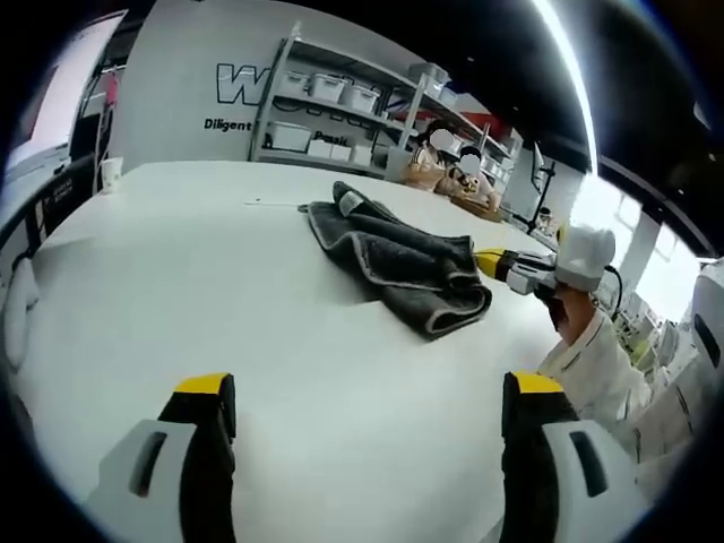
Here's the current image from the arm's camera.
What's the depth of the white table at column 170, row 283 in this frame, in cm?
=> 18.8
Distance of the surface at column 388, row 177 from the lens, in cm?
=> 183.0
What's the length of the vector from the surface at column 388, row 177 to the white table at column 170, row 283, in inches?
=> 73.0
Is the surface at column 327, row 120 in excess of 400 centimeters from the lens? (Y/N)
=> N
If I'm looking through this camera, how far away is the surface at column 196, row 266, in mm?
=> 224
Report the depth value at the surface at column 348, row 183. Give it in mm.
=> 903
